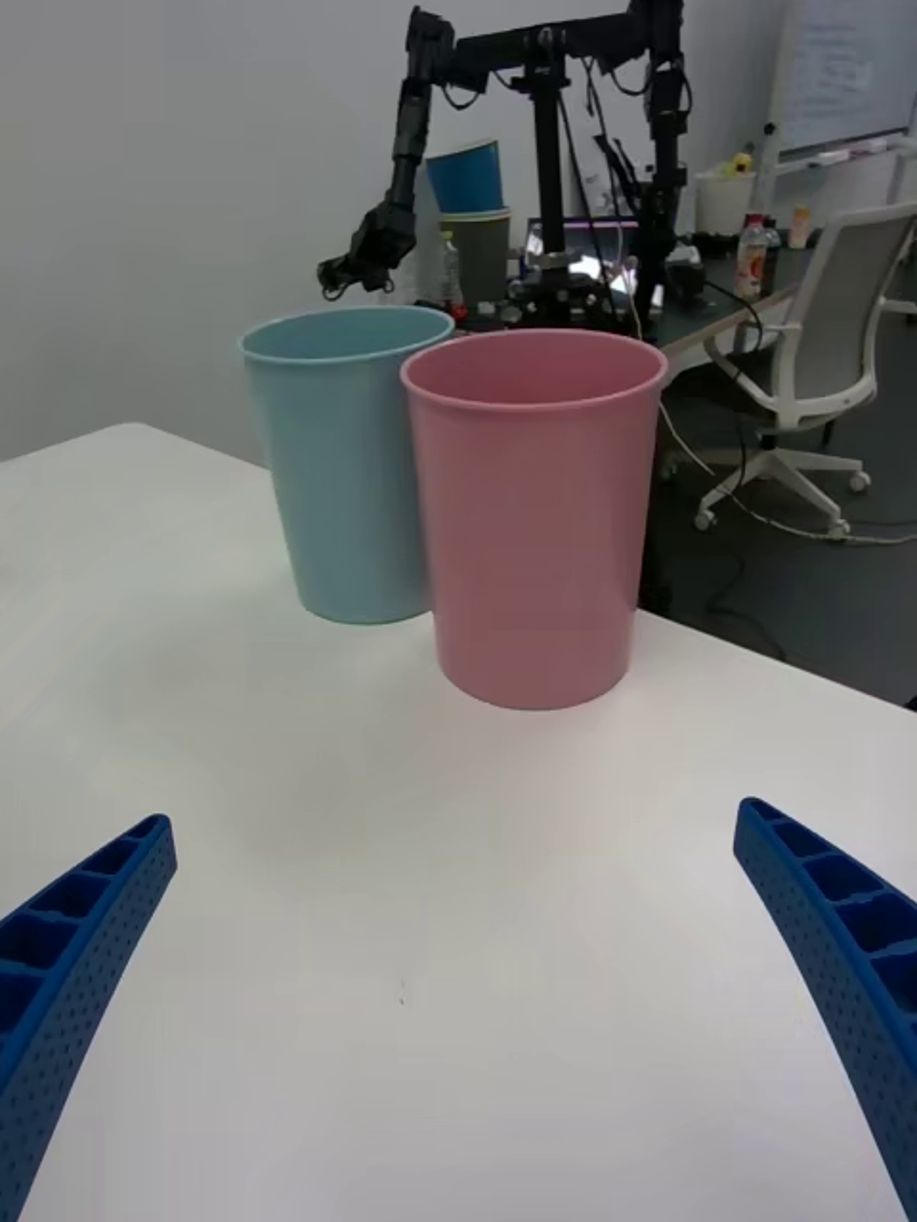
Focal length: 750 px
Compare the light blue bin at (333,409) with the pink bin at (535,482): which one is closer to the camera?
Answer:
The pink bin
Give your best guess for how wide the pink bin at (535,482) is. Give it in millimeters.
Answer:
About 143 millimeters
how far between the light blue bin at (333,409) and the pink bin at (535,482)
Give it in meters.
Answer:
About 0.17 meters
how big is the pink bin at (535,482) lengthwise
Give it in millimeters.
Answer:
About 264 millimeters
